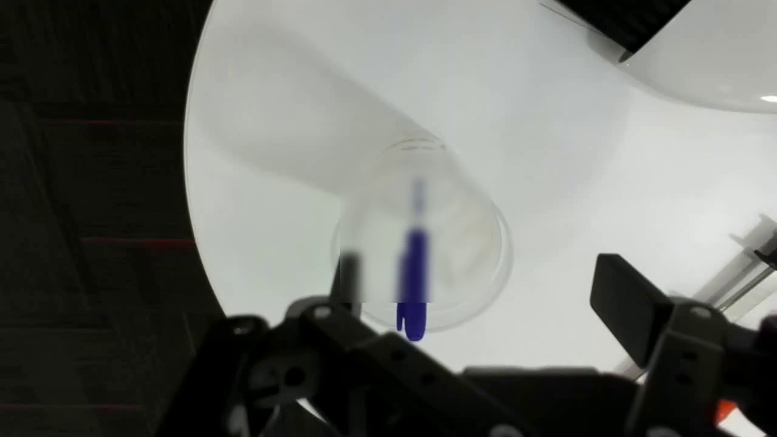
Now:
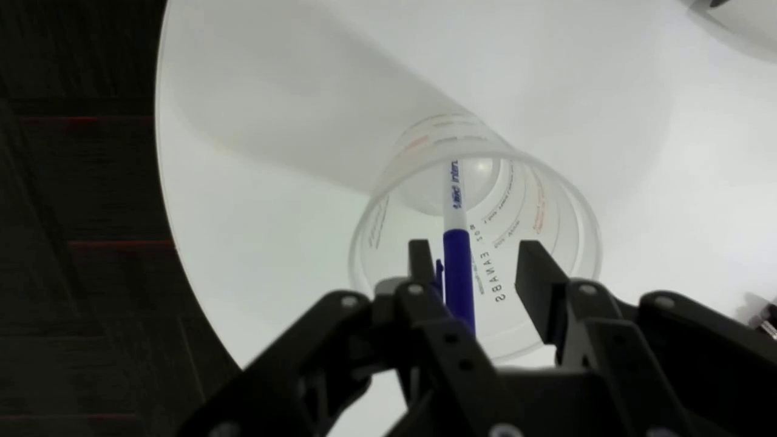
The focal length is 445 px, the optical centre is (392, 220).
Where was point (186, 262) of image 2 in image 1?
[202, 253]
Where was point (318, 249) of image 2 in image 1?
[311, 246]
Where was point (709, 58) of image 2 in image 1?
[629, 98]
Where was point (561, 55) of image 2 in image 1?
[509, 93]
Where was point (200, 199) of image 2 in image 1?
[215, 202]
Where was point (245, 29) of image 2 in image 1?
[256, 69]
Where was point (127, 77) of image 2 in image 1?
[143, 86]
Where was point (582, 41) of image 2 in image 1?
[526, 82]
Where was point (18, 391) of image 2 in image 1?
[28, 380]
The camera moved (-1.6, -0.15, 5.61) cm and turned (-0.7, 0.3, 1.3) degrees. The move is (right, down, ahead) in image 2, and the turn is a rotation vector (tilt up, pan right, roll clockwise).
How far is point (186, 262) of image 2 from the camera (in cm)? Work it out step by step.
Same point in image 1: (202, 253)
Lens distortion: small
Corrected for the turn = (202, 253) rotated by (0.7, -0.3, -1.3) degrees = (200, 252)
Parallax in x = 200 − 186 = 14 px
Pixels from centre = 200 − 392 = -192 px
Depth = (focal length × move right − pixels from centre × move ahead) ÷ parallax = (445 × (-1.6) − (-192) × 5.61) ÷ 14 = (-712 − (-1077.12)) ÷ 14 = 365.12 ÷ 14 = 26.1 cm
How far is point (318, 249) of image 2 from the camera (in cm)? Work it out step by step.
Same point in image 1: (311, 246)
Lens distortion: small
Corrected for the turn = (311, 246) rotated by (0.7, -0.3, -1.3) degrees = (309, 242)
Parallax in x = 309 − 318 = -9 px, too small to triangulate
Depth ≈ 27.7 cm
